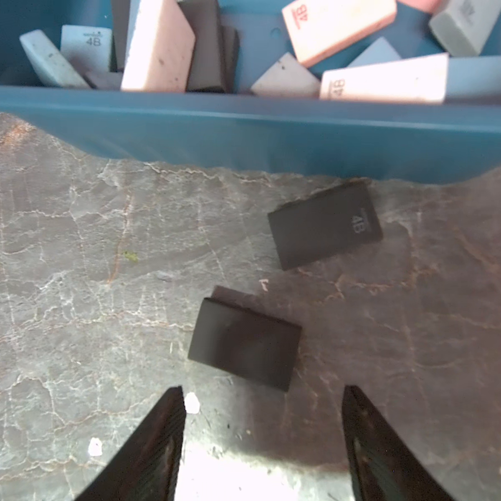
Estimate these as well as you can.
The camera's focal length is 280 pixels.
To approach the blue eraser at (488,79) from its side facing away from the gripper, should you come in from the right or left, in the camera's view? -> right
Pushing the pale pink eraser at (407,80) rightward: does that bring it nearer the image centre? -> no
If the gripper and the blue eraser at (488,79) were listed in the camera's left-to-right order, would the blue eraser at (488,79) come first? -> no
If image x increased to the left instead, would the x of the pale pink eraser at (407,80) minus the x of the dark eraser at (318,226) be positive or negative? -> negative
